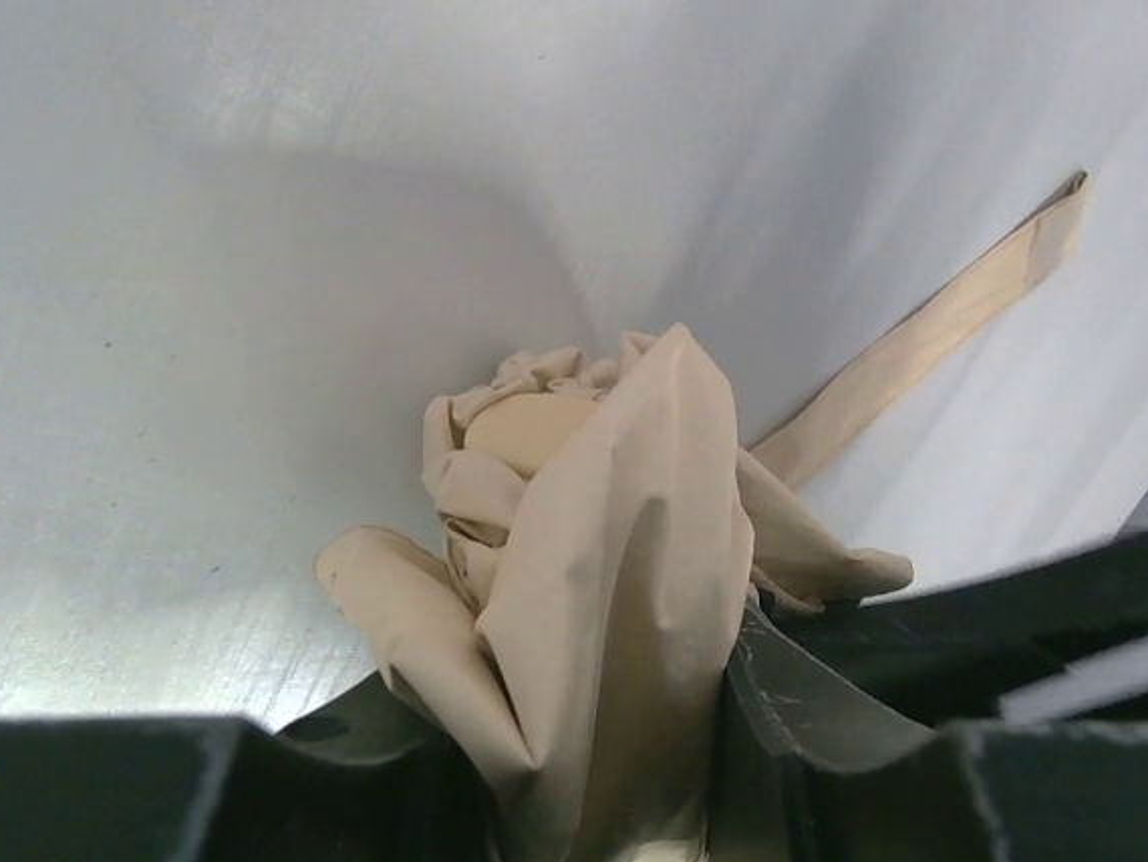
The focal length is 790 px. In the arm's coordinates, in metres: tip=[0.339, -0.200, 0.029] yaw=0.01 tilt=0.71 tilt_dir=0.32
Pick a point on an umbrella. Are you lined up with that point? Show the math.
Umbrella: at (599, 583)
Spot straight below the gripper: (540, 516)
Error right in the image ≈ -0.029 m (as if seen from straight overhead; perspective puts the point's pixel right of the landing spot)
Error up in the image ≈ 0.045 m (as if seen from straight overhead; perspective puts the point's pixel below the landing spot)
Image right, in the arm's axes = (cos(yaw), sin(yaw)) = (cos(0.01), sin(0.01)) = (1.000, 0.010)
Image up, in the arm's axes = (-sin(yaw), cos(yaw)) = (-0.010, 1.000)
Move = error right × image right + error up × image up = -0.029 × (1.000, 0.010) + 0.045 × (-0.010, 1.000) = (-0.029, 0.045) m
New position = tip + move = (0.339, -0.200) + (-0.029, 0.045) = (0.310, -0.155) m
Distance to move = √((-0.029)² + 0.045²) = 0.054 m
Lined up (within 0.02 m)? 0.054 ≥ 0.02, so no
